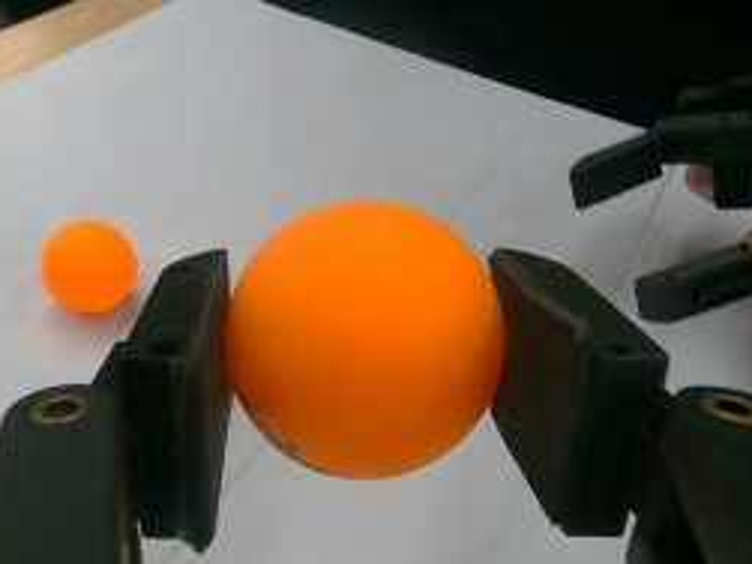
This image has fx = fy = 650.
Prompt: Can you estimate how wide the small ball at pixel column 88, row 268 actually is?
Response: 3.8cm

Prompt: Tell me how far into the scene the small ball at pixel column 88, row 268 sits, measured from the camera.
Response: 26.4cm

